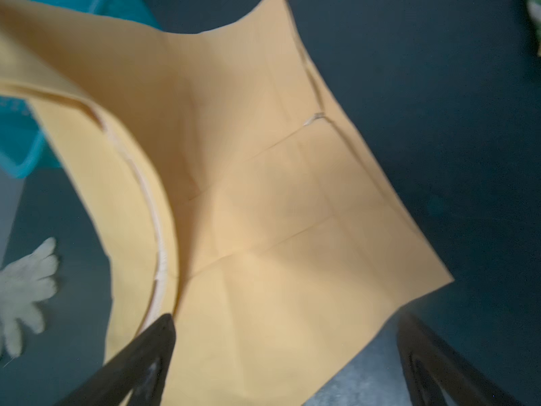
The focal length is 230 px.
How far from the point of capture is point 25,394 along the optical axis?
0.36 meters

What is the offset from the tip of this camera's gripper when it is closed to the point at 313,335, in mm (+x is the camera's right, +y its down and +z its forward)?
(30, 51, 87)

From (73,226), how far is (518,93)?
21.89 inches

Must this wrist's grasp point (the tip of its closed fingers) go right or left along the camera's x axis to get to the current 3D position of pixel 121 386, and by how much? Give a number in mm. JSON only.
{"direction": "left", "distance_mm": 48}

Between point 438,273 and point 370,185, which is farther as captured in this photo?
point 370,185

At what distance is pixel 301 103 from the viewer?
0.22 metres

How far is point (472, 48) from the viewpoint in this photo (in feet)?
0.54

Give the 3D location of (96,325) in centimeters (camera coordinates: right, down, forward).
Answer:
(-22.5, 14.9, 31.7)

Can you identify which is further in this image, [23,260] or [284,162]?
[23,260]

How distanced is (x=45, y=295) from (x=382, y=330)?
47.6cm

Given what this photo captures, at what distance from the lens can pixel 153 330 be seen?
85 millimetres

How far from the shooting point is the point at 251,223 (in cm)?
20.7

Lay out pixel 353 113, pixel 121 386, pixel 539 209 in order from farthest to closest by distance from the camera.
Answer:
pixel 353 113 → pixel 539 209 → pixel 121 386

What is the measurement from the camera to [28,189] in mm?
497

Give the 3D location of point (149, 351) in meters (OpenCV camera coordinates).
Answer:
(-0.041, 0.048, 0.082)

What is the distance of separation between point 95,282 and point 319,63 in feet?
1.28

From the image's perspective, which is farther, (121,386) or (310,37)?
(310,37)

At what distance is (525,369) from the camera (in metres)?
0.13

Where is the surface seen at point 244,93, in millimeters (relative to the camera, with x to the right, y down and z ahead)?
(-26, -109, 239)

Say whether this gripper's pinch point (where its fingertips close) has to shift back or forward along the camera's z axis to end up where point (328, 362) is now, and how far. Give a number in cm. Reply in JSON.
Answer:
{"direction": "forward", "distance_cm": 8.1}

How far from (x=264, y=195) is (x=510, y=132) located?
186 mm

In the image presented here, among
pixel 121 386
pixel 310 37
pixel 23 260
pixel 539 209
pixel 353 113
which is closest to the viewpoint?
pixel 121 386

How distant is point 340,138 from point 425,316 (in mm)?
142

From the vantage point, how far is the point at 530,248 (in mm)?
133

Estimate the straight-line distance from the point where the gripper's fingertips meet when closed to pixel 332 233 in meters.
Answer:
0.11

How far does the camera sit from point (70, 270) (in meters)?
0.37

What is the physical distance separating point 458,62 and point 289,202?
0.559ft
